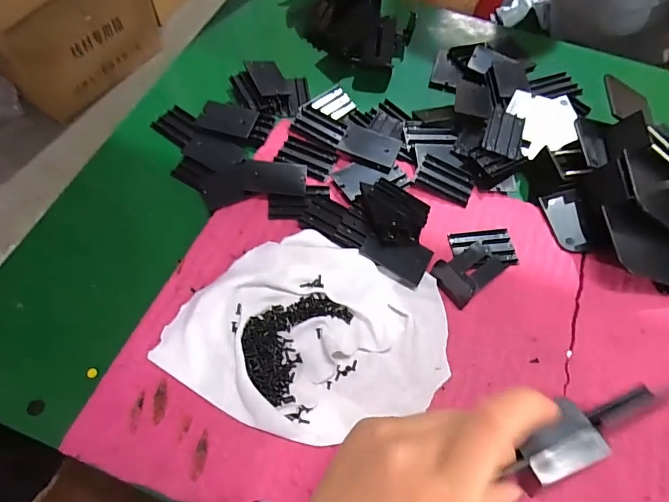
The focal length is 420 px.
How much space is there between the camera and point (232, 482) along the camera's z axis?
0.922 ft

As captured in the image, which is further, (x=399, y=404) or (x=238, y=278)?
(x=238, y=278)

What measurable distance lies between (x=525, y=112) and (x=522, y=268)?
0.545 feet

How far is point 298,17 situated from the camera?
1.639 ft

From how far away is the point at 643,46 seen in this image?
63.8 centimetres

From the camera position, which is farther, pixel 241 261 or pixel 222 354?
pixel 241 261

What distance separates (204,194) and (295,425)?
0.684ft

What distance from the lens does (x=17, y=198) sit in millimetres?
1197

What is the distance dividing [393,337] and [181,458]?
0.171 m

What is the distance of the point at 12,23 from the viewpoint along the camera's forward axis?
1054mm

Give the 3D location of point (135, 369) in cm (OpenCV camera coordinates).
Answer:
(-14.5, 8.7, 31.0)

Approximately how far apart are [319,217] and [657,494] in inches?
12.35

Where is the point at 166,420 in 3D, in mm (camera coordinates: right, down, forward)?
(-118, 119, 297)

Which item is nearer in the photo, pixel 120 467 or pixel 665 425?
pixel 120 467

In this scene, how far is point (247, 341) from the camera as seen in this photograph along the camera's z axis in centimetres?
31.5

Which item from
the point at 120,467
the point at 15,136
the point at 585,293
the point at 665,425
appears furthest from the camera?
the point at 15,136

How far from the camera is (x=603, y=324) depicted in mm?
343

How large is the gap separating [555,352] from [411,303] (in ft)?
0.386

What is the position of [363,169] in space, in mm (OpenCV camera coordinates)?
(27, -75, 391)

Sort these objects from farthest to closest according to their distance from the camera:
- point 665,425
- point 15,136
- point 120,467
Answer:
1. point 15,136
2. point 665,425
3. point 120,467

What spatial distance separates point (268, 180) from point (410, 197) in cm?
12.8

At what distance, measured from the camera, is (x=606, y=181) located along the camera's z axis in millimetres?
367

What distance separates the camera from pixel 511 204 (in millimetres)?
395
